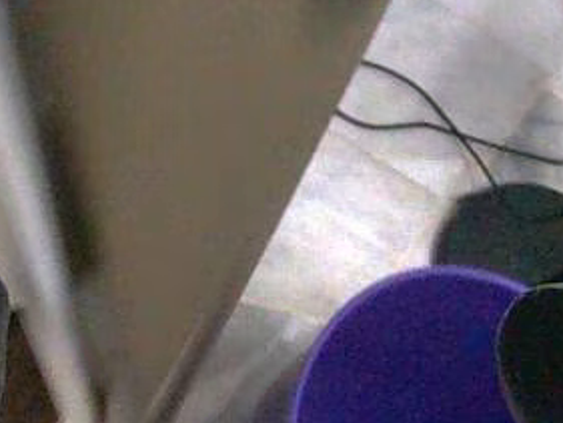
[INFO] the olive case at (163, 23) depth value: 7 centimeters
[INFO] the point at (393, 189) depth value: 99 centimeters
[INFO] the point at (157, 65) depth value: 7 centimeters
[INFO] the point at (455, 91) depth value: 109 centimeters
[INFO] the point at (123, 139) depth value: 7 centimeters
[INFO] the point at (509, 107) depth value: 112 centimeters
